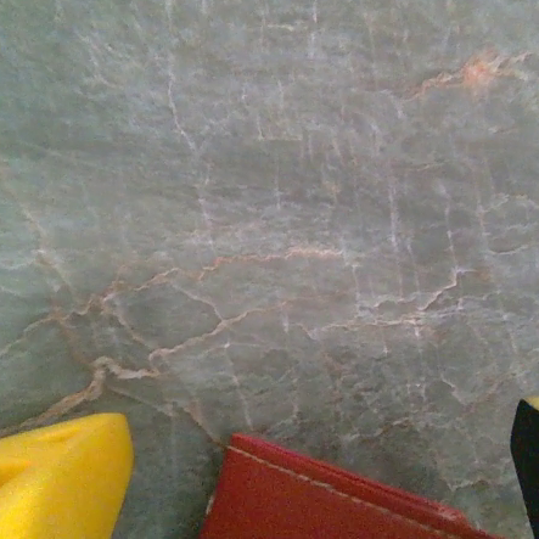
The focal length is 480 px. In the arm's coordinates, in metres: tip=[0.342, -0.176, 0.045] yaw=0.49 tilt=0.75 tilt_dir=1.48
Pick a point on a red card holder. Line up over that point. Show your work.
Red card holder: pixel (275, 493)
Going straight down, the gripper lands at: (262, 400)
Error right in the image ≈ -0.002 m
Error up in the image ≈ -0.018 m
Image right, in the arm's axes = (cos(yaw), sin(yaw)) = (cos(0.49), sin(0.49)) = (0.882, 0.471)
Image up, in the arm's axes = (-sin(yaw), cos(yaw)) = (-0.471, 0.882)
Move = error right × image right + error up × image up = -0.002 × (0.882, 0.471) + (-0.018) × (-0.471, 0.882) = (0.007, -0.017) m
Target = tip + move = (0.342, -0.176) + (0.007, -0.017) = (0.349, -0.193) m
Length of the move = √(0.007² + (-0.017)²) = 0.018 m
Lined up to begin with (within 0.02 m)? 0.018 < 0.02, so yes
